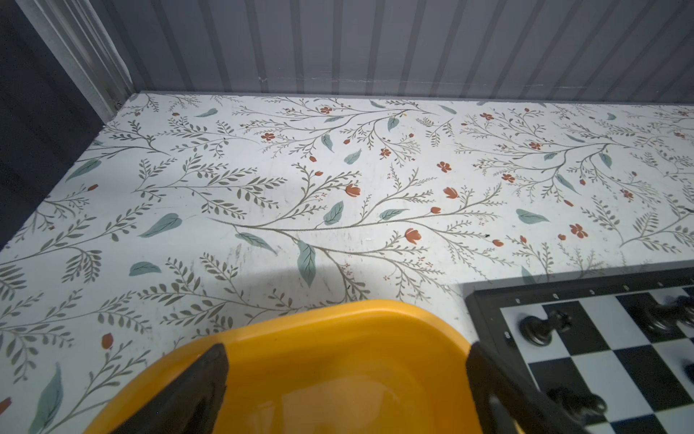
Q1. Along the viewing direction, how far away is the spot at pixel (x=315, y=178), in centimetres? A rough figure will do. Answer in a sentence.
A1. The camera is 26 cm from the spot at pixel (x=315, y=178).

Q2. Of the spot at pixel (x=305, y=106) and the spot at pixel (x=233, y=309), which is a longer way from the camera? Answer in a sentence.
A2. The spot at pixel (x=305, y=106) is more distant.

Q3. What depth does the camera see the spot at pixel (x=513, y=252) at, in centimetres? A rough figure will do. Tell me briefly.
A3. Approximately 22 cm.

Q4. Any idea how far the spot at pixel (x=513, y=252) is from the spot at pixel (x=110, y=249), in centimetres? A rough figure will do. Answer in a sentence.
A4. The distance is about 34 cm.

